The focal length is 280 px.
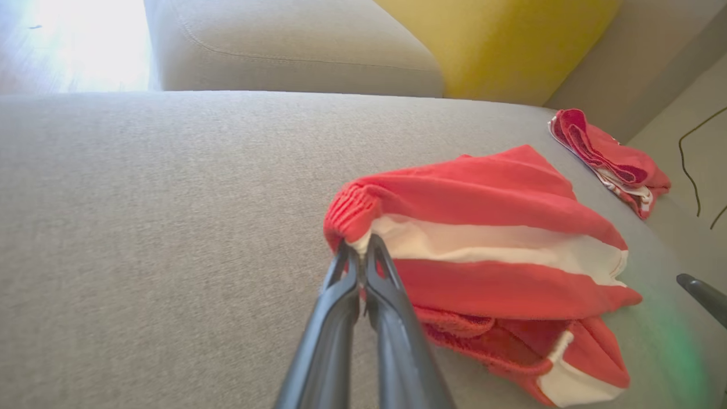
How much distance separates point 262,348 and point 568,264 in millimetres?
184

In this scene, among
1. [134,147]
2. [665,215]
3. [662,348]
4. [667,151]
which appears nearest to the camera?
[134,147]

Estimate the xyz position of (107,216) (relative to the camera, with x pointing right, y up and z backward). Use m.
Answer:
(-0.152, -0.007, -0.161)

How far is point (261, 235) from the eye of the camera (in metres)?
0.180

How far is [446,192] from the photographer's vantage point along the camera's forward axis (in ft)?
0.403

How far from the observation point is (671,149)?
746 mm

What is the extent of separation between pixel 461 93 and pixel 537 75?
18.9cm

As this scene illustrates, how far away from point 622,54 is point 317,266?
0.899 meters

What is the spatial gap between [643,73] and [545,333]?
81.0 cm

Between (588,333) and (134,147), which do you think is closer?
(588,333)

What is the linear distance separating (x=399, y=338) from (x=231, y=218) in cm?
15.3

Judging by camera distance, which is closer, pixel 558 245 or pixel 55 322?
pixel 55 322

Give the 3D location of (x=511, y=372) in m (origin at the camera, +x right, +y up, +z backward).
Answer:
(0.084, -0.095, -0.154)

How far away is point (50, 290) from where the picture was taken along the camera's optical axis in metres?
0.128

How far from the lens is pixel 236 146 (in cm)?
23.2

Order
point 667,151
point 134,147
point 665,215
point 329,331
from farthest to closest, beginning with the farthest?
1. point 667,151
2. point 665,215
3. point 134,147
4. point 329,331

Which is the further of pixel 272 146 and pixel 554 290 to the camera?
pixel 272 146

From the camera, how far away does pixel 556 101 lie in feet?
2.632

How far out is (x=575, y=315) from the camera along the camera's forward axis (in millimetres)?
149

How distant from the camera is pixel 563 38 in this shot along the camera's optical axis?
0.640 meters

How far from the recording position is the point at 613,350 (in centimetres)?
16.8

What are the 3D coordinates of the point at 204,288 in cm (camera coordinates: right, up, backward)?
(-8.6, -4.5, -14.9)

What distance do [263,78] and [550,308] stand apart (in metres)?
0.481
